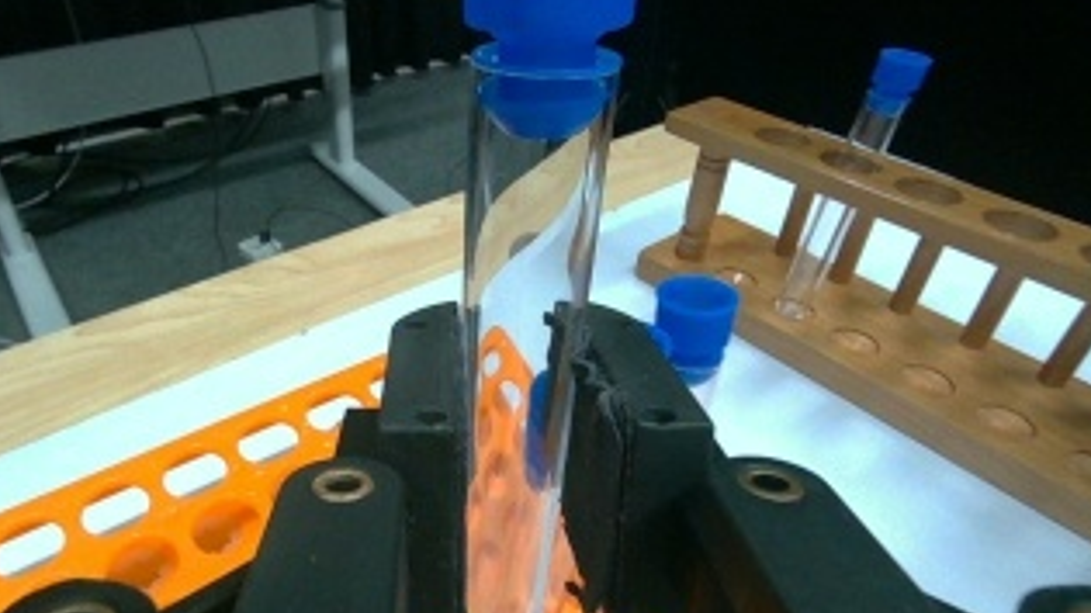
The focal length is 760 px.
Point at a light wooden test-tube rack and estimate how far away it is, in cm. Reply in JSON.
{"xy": [1068, 445], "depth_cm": 26.7}
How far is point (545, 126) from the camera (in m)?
0.06
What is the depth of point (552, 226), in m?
0.07
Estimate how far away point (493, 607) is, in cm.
9.2
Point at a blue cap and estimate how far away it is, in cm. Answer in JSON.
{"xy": [697, 299], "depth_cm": 15.3}
